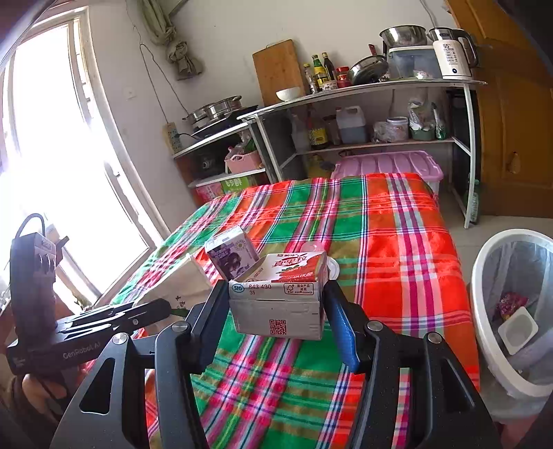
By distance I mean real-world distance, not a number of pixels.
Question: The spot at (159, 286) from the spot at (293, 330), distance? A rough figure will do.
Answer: 13 cm

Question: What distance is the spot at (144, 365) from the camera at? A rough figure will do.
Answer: 6 cm

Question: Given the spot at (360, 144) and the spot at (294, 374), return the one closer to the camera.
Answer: the spot at (294, 374)

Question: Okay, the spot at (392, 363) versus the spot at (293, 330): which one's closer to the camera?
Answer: the spot at (392, 363)

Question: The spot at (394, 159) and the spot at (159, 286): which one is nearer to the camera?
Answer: the spot at (159, 286)

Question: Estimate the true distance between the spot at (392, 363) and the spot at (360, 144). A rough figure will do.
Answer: 121 cm

